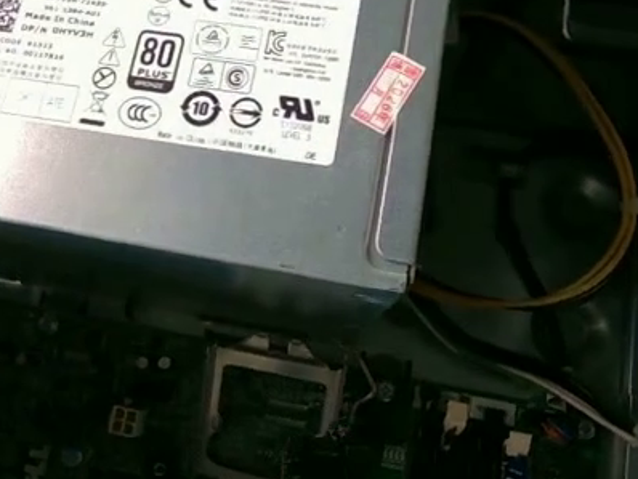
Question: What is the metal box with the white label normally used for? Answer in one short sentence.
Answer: It supplies electrical power to a computer's components.

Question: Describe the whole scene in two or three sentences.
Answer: A grey metal box with a white label full of certification marks and a small red-and-white sticker fills the upper left of the view. Below it is a dark circuit board with a metal-framed square socket and some connectors. Yellowish wires loop through the dark area on the right.

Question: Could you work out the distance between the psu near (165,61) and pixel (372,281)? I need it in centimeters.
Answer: The distance of the psu near (165,61) from pixel (372,281) is about 5.5 cm.

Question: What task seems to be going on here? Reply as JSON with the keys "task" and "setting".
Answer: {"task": "working on the inside of a desktop computer, possibly assembly or disassembly", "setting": "open computer case"}

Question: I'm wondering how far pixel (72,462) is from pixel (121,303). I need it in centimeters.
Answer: Going straight from pixel (121,303) to pixel (72,462) covers 6.2 cm.

